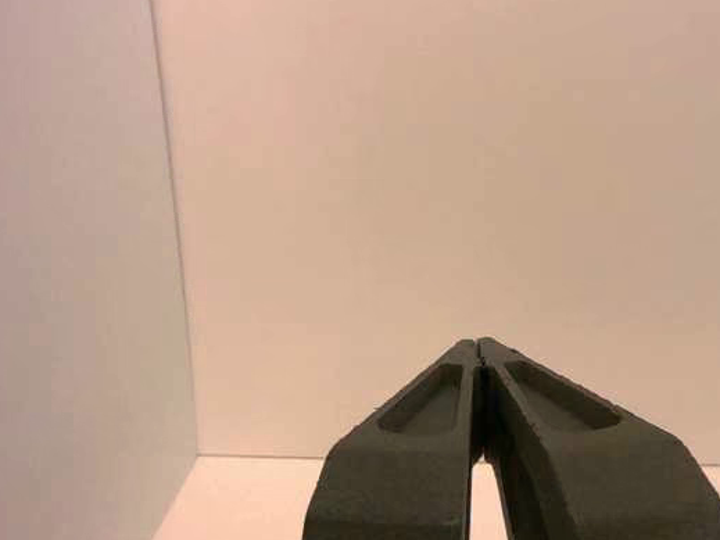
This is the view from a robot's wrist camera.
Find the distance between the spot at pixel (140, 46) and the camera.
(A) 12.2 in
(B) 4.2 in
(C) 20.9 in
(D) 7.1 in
C

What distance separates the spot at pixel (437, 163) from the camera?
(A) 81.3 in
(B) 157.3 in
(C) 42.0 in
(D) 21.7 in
D

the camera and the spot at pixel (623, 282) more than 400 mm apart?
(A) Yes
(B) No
A

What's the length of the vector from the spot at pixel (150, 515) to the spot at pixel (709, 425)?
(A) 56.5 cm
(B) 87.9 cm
A

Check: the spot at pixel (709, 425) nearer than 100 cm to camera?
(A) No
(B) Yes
B

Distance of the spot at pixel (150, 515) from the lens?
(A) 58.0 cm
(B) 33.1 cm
A

